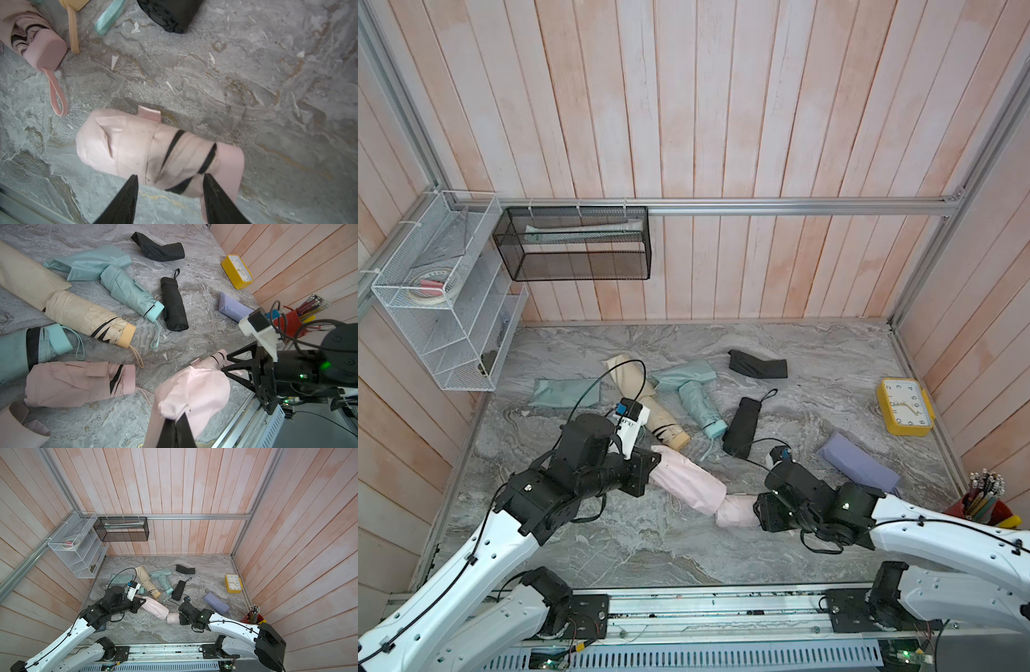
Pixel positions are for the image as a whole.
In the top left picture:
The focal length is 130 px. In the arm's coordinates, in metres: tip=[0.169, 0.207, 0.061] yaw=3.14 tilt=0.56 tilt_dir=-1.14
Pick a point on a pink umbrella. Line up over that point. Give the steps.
Pink umbrella: pixel (135, 147)
Spot straight below the gripper: (176, 175)
Error right in the image ≈ -0.037 m
Error up in the image ≈ 0.020 m
Image right, in the arm's axes = (cos(yaw), sin(yaw)) = (cos(3.14), sin(3.14)) = (-1.000, 0.002)
Image up, in the arm's axes = (-sin(yaw), cos(yaw)) = (-0.002, -1.000)
Move = error right × image right + error up × image up = -0.037 × (-1.000, 0.002) + 0.020 × (-0.002, -1.000) = (0.037, -0.020) m
Goal = tip + move = (0.169, 0.207) + (0.037, -0.020) = (0.206, 0.187) m
Distance to move = √(0.037² + (-0.020)²) = 0.042 m
Lined up already (within 0.02 m)? 0.042 ≥ 0.02, so no
